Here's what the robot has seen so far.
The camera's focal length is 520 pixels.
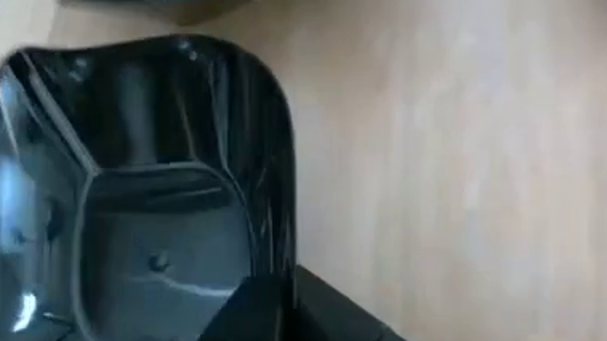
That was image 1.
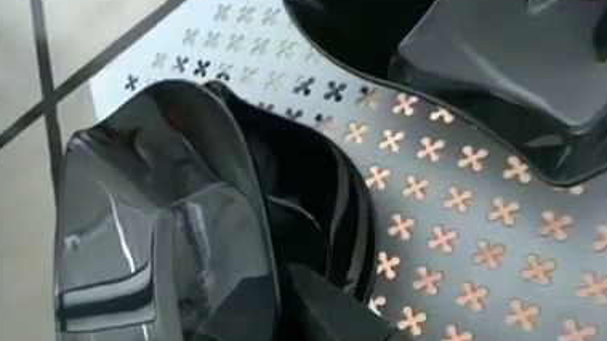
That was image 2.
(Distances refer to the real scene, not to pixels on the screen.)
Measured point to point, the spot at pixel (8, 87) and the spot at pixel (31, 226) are 71 centimetres apart.
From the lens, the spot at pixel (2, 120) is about 194 centimetres away.
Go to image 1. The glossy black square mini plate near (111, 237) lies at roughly 11 centimetres from the camera.
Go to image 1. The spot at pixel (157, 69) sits 12 centimetres from the camera.
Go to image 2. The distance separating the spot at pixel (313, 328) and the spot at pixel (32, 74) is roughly 218 centimetres.
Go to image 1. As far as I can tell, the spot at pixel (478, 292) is 12 centimetres from the camera.
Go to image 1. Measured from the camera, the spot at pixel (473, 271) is 12 centimetres away.
